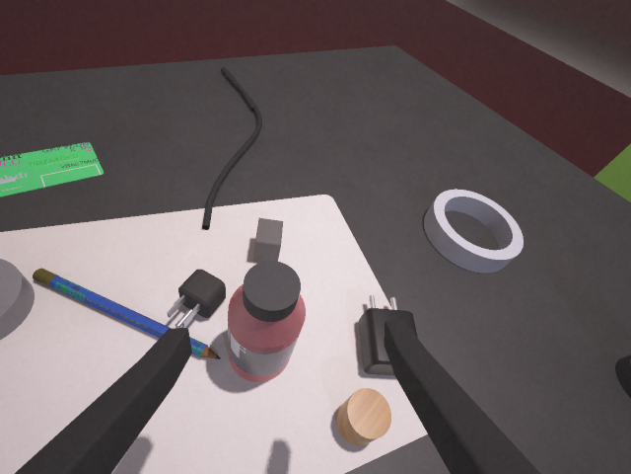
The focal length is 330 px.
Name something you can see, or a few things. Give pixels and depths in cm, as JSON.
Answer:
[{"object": "card", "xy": [47, 168], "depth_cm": 30.9}, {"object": "charger", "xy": [199, 296], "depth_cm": 22.9}, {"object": "bottle", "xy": [264, 321], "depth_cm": 17.1}, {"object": "pencil", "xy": [114, 309], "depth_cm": 23.0}, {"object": "plug", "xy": [376, 336], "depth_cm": 23.8}, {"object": "block", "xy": [268, 240], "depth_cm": 27.0}]

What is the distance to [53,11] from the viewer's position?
79.00 inches

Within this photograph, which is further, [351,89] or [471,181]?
[351,89]

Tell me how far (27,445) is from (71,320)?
7.5 centimetres

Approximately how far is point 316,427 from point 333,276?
0.12 meters

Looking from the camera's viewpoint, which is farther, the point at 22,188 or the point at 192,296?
the point at 22,188

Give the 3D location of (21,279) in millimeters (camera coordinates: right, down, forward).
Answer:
(-198, 29, 220)

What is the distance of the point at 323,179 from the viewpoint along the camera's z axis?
380mm

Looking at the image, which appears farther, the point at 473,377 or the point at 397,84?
the point at 397,84

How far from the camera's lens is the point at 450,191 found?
37.4 centimetres

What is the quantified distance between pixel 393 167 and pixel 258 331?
1.033ft

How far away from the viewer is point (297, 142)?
0.41m

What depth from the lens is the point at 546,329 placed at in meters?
0.31

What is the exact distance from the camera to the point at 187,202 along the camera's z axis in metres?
0.32

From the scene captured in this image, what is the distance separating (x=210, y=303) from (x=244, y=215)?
4.36 inches

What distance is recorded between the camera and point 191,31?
221.6 centimetres

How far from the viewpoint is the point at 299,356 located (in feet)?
0.80

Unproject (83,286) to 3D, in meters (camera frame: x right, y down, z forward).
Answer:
(-0.173, 0.037, 0.244)
